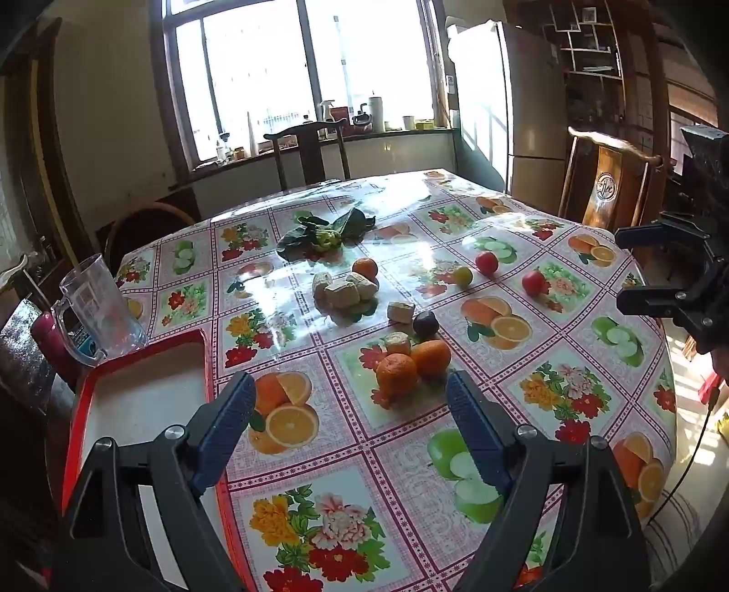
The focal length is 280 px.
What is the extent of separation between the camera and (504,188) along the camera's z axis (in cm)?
137.0

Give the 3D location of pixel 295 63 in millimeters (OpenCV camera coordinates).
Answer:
(-342, -1485, 1279)

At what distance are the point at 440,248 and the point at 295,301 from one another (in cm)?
24.4

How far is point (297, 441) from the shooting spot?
0.209 m

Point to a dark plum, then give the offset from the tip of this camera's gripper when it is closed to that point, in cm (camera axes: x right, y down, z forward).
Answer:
(426, 324), offset (7.8, -1.0, 14.9)

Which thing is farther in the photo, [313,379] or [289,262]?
[289,262]

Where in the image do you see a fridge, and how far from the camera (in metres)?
(515, 109), 1.039 metres

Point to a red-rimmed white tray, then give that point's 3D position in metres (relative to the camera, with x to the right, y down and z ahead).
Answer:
[136,392], at (-0.261, 0.114, 0.256)

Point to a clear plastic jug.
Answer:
(102,305)

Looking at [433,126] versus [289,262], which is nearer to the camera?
[289,262]

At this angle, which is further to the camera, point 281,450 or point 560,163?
point 560,163

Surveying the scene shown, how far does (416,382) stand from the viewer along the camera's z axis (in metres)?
0.243

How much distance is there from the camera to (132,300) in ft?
1.264

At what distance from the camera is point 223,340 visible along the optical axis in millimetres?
324

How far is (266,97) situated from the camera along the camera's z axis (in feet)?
4.472

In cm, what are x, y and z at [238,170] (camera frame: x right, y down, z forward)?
(-65.7, -76.4, 143.9)

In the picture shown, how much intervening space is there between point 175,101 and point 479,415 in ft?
6.362

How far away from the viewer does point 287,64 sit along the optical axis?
4.176 ft

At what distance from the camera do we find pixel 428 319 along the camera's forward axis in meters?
0.280

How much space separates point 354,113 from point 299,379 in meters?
1.794

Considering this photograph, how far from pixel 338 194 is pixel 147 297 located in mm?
447

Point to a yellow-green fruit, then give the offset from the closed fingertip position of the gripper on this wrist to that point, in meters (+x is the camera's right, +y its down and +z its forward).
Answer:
(462, 275), offset (0.146, -0.066, 0.212)
